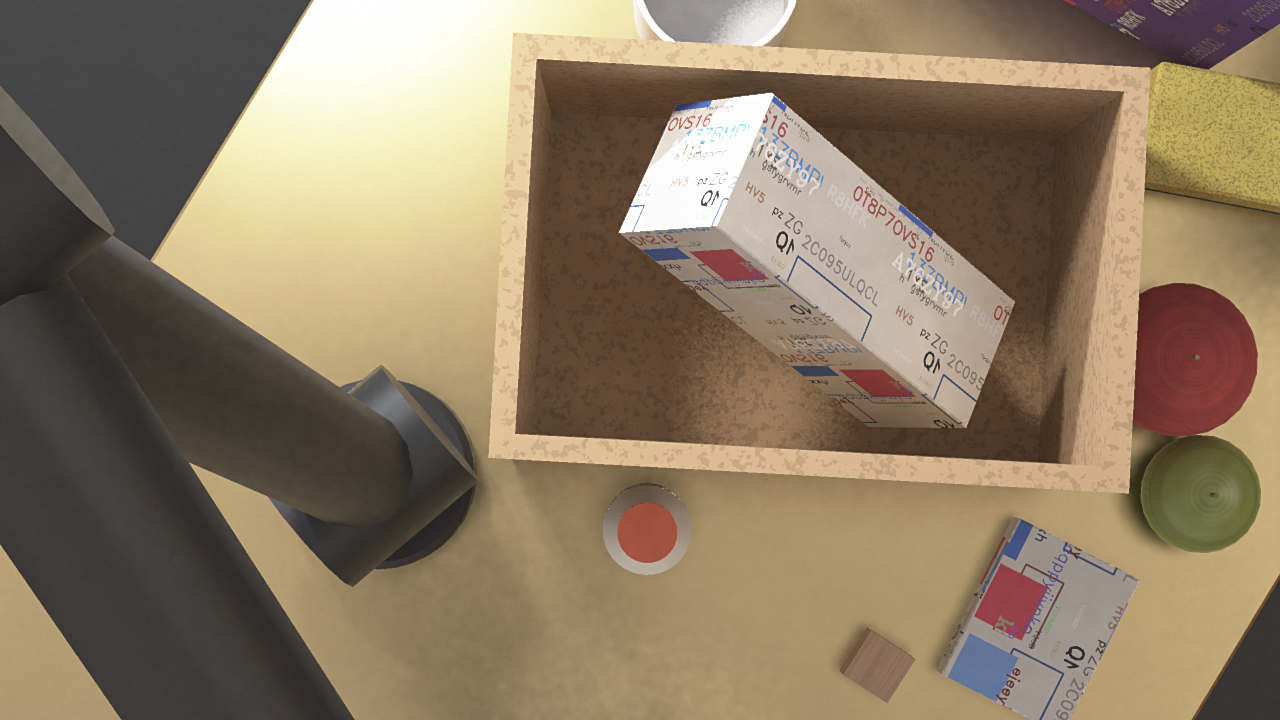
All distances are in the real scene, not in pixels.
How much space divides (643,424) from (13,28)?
98.0cm

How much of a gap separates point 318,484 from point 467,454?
0.258 metres

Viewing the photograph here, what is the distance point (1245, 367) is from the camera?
4.757 feet

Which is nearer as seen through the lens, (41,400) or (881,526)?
(41,400)

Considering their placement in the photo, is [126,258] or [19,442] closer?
[19,442]

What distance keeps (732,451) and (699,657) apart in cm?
24.8

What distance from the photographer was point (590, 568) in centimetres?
151.2

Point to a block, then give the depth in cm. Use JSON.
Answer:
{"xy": [877, 665], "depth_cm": 148.3}

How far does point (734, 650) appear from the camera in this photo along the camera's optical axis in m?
1.511

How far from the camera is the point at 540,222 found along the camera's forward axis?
145.5 centimetres

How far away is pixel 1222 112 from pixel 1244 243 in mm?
80

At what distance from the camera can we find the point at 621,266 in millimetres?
1514

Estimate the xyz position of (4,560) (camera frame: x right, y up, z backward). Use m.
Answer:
(-0.347, -0.110, -1.512)

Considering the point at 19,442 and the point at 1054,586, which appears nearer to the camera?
the point at 19,442

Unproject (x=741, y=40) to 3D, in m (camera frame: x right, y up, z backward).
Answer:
(0.056, 0.175, -1.516)

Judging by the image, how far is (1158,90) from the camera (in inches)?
58.32

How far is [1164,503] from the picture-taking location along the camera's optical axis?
4.803 ft

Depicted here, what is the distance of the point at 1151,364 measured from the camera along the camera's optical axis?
1444mm
